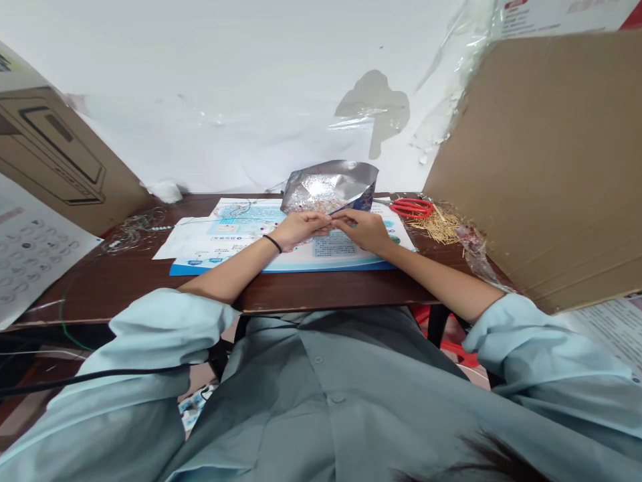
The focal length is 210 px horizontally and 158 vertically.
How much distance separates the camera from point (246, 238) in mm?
438

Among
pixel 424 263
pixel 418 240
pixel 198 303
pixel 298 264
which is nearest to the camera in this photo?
pixel 198 303

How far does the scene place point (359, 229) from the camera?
0.34m

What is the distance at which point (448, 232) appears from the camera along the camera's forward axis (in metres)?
0.42

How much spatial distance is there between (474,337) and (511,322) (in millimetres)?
53

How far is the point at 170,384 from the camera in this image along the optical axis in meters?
0.22

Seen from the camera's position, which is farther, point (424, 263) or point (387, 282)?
point (387, 282)

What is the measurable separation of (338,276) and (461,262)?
22.7 centimetres

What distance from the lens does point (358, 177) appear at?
50.8cm

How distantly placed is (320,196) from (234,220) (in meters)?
0.21

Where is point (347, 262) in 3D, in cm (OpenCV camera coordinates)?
(4.7, 5.1, 36.8)

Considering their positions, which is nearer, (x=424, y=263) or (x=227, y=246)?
(x=424, y=263)

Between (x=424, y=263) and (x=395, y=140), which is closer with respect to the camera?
(x=424, y=263)

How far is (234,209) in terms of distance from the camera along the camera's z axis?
1.690 feet

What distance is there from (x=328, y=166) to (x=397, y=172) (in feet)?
0.58

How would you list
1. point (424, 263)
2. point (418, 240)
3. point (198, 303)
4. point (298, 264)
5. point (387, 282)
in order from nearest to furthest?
1. point (198, 303)
2. point (424, 263)
3. point (387, 282)
4. point (298, 264)
5. point (418, 240)

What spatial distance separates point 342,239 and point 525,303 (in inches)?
11.82

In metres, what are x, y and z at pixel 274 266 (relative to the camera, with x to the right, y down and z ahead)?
(-0.077, 0.058, 0.373)

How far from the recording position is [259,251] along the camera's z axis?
0.34m

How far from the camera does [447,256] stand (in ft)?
1.23

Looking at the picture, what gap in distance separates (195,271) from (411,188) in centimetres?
54.8

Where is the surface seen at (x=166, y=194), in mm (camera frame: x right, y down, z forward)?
(-351, -142, 533)

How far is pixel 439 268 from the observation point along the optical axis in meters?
0.30
